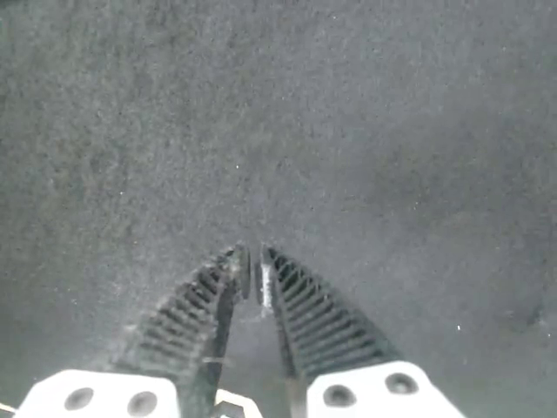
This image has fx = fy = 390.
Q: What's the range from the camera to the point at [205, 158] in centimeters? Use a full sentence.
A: The point at [205, 158] has a depth from the camera of 19.2 cm.
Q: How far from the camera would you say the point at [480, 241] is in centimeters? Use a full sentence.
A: From where the picture was taken, the point at [480, 241] is about 21.0 cm away.
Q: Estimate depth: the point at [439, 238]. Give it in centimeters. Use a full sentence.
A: The photo places the point at [439, 238] at a depth of 20.9 cm.
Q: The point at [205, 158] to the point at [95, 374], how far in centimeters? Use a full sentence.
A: The estimated distance from the point at [95, 374] to the point at [205, 158] is 12.8 cm.
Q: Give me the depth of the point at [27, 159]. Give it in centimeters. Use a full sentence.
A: Looking through the camera, the point at [27, 159] is about 18.9 cm away.
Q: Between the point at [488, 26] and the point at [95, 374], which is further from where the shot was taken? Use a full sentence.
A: Ranking the point at [95, 374] and the point at [488, 26] by depth, the farther comes out as the point at [488, 26].
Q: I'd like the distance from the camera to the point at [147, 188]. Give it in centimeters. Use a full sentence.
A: The distance between the camera and the point at [147, 188] comes out to 19.5 cm.
